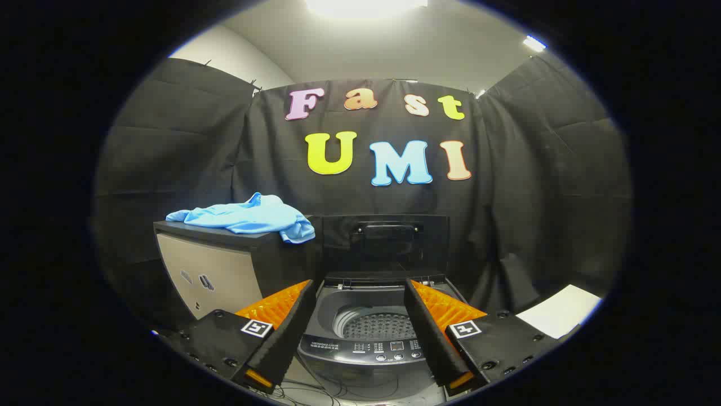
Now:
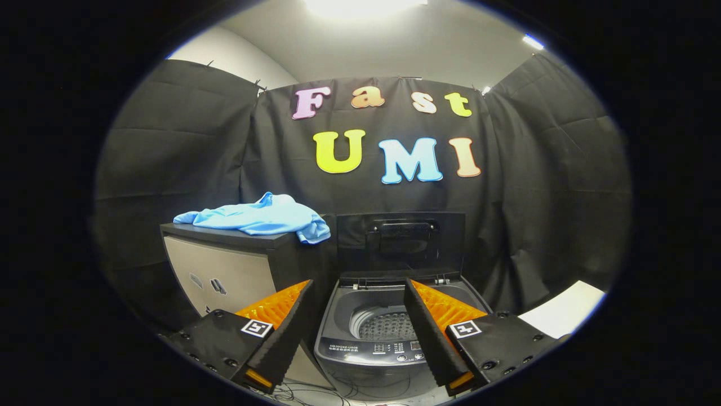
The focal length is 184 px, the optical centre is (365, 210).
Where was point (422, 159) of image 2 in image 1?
[413, 162]
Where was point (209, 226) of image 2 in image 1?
[199, 225]
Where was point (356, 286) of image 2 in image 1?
[341, 286]
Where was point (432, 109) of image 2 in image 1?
[425, 112]
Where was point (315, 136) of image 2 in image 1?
[307, 137]
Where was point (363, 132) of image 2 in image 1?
[354, 134]
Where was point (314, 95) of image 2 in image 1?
[307, 96]
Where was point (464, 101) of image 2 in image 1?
[457, 104]
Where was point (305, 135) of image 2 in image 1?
[297, 136]
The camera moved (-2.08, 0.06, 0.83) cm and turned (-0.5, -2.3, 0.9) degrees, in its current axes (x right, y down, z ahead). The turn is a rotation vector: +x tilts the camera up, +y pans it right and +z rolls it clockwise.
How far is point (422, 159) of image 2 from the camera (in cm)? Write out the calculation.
Same point in image 1: (413, 162)
Lens distortion: too large to triangulate
Depth ~ 102.7 cm
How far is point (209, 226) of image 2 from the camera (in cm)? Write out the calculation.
Same point in image 1: (199, 225)
Lens distortion: too large to triangulate
Depth ~ 28.5 cm
